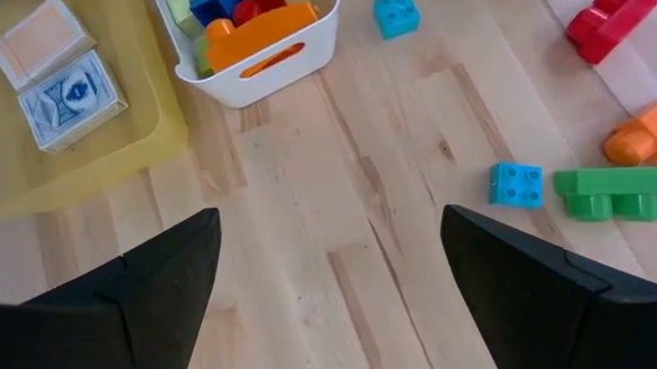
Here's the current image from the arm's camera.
If I tell the robot to shift its gripper rightward in the camera frame, will that help it reach the orange block at x=638, y=139?
A. yes
B. no
A
Gripper yanks the green block at x=610, y=190 sideways, camera view: which way does it go, right or left?
A. left
B. right
A
Rotating the image by a half turn, which half holds the pink-red block at x=610, y=21, right or left?
A. left
B. right
A
Hooking the pink-red block at x=610, y=21 and towing it leftward across the picture would take it which way, away from the centre or toward the centre?
A. away from the centre
B. toward the centre
B
